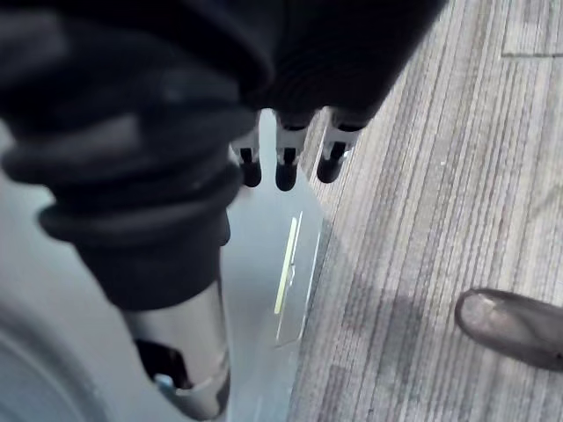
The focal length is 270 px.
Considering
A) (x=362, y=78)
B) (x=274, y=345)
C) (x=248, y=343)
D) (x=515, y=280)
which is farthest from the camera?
(x=515, y=280)

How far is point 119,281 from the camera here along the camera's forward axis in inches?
2.10

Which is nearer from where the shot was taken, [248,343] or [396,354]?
[248,343]

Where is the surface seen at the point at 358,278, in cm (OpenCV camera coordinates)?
(11.6, 7.7, 36.1)

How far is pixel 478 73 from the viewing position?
0.362 metres

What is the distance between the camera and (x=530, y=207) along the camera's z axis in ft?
1.014

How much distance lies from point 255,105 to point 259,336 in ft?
0.640

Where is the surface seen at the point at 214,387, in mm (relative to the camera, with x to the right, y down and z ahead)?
(-18, 49, 78)

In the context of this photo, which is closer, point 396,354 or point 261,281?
point 261,281

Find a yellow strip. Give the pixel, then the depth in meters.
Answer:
(286, 265), 0.247 meters

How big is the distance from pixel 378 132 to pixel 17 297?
0.426 meters

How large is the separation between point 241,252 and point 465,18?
0.497 metres

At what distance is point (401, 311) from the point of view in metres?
0.334

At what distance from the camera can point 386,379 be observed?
325 mm

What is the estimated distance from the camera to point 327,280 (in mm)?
376

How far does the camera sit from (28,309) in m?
0.072

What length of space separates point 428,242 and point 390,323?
11.5 cm

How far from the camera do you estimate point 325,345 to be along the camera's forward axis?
0.358 m
